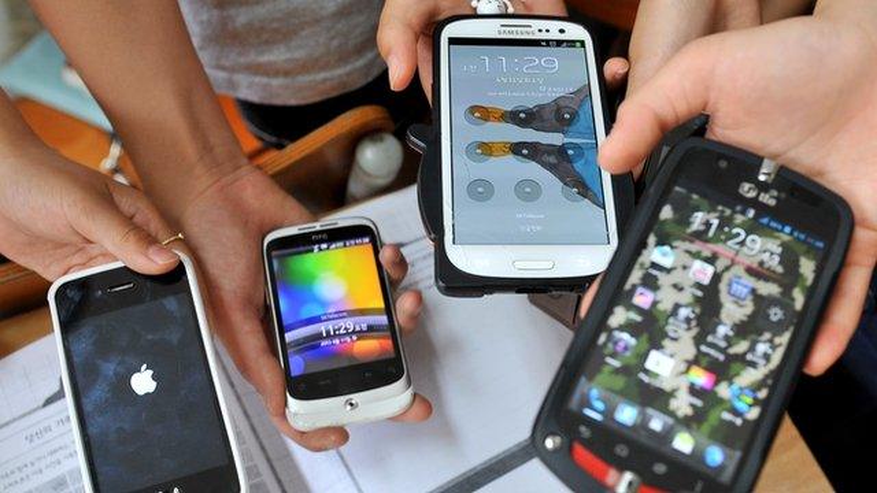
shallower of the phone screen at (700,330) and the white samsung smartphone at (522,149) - the phone screen
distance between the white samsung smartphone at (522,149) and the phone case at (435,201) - 2.1 inches
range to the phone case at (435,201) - 20.8 inches
